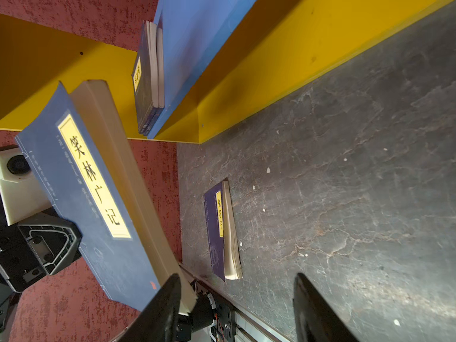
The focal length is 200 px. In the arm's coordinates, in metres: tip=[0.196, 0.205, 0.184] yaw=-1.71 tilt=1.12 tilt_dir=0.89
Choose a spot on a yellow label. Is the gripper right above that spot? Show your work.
Yellow label: pixel (84, 159)
Where the gripper would land: (397, 233)
Gap right in the image: about -0.091 m
Gap up in the image: about 0.061 m
Image right, in the arm's axes = (cos(yaw), sin(yaw)) = (cos(-1.71), sin(-1.71)) = (-0.139, -0.990)
Image up, in the arm's axes = (-sin(yaw), cos(yaw)) = (0.990, -0.139)
Move = gap right * image right + gap up * image up = -0.091 * (-0.139, -0.990) + 0.061 * (0.990, -0.139) = (0.073, 0.082) m
New position = tip + move = (0.196, 0.205) + (0.073, 0.082) = (0.269, 0.287) m
Length of the move = sqrt(0.073^2 + 0.082^2) = 0.110 m
Lined up (within 0.02 m)? 0.110 >= 0.02, so no
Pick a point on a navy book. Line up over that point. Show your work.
Navy book: pixel (58, 147)
Where the gripper would land: (397, 233)
Gap right in the image: about -0.118 m
Gap up in the image: about 0.071 m
Image right, in the arm's axes = (cos(yaw), sin(yaw)) = (cos(-1.71), sin(-1.71)) = (-0.139, -0.990)
Image up, in the arm's axes = (-sin(yaw), cos(yaw)) = (0.990, -0.139)
Move = gap right * image right + gap up * image up = -0.118 * (-0.139, -0.990) + 0.071 * (0.990, -0.139) = (0.087, 0.107) m
New position = tip + move = (0.196, 0.205) + (0.087, 0.107) = (0.283, 0.312) m
Length of the move = sqrt(0.087^2 + 0.107^2) = 0.138 m
Lined up before moving (within 0.02 m)? 0.138 >= 0.02, so no
